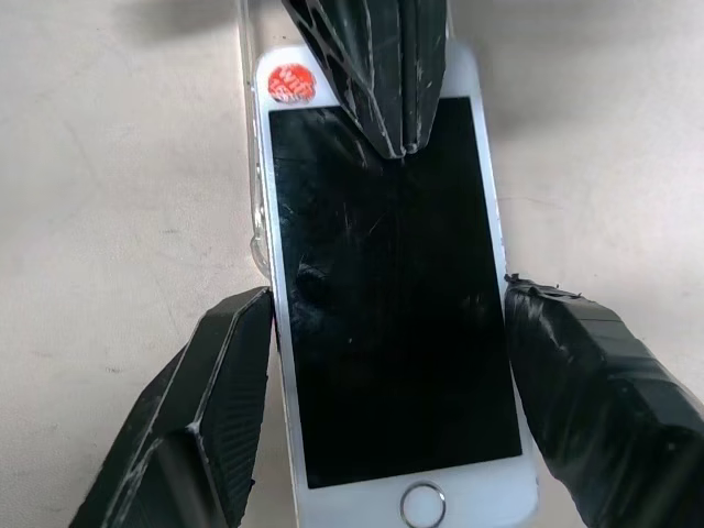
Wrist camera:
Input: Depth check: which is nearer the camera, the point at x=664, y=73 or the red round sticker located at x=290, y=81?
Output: The red round sticker located at x=290, y=81, it seems.
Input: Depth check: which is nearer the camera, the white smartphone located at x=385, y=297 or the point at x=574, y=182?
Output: The white smartphone located at x=385, y=297, it seems.
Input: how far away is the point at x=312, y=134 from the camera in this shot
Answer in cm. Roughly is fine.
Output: It's 10 cm away.
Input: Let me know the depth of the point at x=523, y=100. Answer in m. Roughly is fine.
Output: That's 0.13 m.
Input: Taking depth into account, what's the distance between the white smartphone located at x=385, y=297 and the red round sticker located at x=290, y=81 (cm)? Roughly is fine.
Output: I get 5 cm.
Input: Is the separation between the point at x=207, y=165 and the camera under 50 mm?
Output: No.
